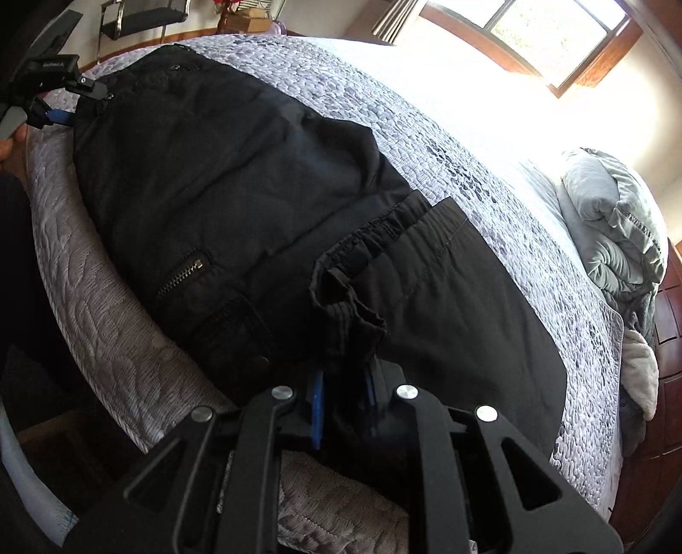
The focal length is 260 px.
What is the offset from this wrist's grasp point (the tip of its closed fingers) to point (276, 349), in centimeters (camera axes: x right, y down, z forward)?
(-3.7, 0.1, 0.5)

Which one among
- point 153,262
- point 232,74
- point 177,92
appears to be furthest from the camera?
point 232,74

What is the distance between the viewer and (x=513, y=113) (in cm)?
130.6

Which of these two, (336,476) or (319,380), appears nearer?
(319,380)

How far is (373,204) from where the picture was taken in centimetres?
21.2

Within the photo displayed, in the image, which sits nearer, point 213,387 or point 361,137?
point 213,387

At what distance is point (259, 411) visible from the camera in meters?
0.068

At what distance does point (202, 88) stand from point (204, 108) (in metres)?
0.039

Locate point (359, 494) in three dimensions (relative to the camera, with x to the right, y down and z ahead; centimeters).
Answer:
(1.2, 14.7, 13.4)

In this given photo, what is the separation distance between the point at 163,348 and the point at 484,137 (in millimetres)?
1046

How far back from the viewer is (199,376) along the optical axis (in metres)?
0.133

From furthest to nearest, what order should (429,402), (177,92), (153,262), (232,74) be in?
(232,74) > (177,92) > (153,262) > (429,402)

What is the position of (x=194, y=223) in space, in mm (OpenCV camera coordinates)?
(-89, -33, 137)

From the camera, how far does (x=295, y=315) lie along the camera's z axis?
144 mm

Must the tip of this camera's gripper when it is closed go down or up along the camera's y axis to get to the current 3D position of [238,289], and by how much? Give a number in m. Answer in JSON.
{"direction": "up", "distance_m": 0.031}

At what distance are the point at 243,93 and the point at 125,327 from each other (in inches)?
8.68

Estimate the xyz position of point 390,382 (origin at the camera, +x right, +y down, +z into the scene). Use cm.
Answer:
(1.7, 3.6, 8.5)

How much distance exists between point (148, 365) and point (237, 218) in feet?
0.359

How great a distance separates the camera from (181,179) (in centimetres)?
14.2

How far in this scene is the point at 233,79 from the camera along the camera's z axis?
0.193 metres

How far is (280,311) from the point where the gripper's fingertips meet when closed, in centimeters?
4.2

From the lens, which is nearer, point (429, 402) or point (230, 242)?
point (429, 402)

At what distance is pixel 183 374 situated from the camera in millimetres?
129

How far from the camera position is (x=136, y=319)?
128mm

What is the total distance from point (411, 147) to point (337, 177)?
0.259 m

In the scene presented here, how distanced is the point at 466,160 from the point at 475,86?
1559 millimetres

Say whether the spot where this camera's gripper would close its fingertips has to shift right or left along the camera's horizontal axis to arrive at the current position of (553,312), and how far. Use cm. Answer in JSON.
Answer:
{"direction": "right", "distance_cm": 37.2}
